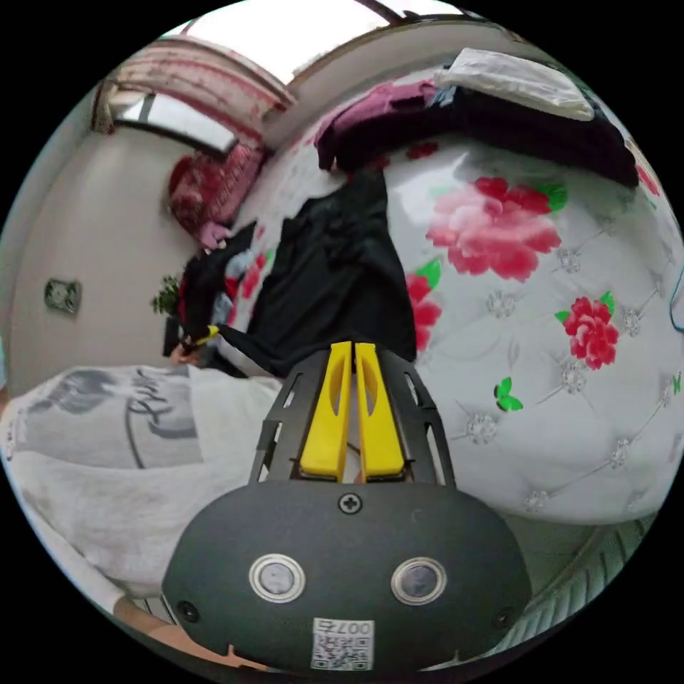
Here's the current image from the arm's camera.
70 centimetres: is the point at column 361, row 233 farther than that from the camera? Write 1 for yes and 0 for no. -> 0
